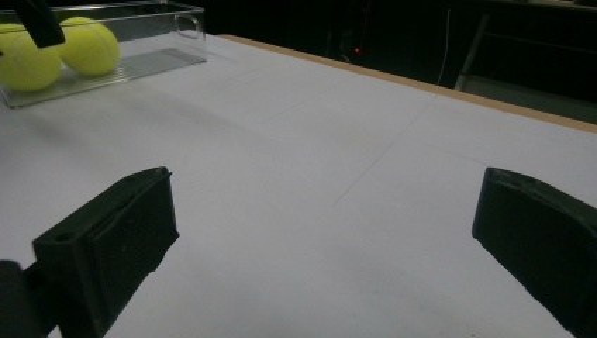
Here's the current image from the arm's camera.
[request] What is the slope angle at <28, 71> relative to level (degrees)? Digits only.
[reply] 86
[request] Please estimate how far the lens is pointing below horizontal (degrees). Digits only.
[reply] 35
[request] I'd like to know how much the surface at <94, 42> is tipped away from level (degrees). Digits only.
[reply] 89
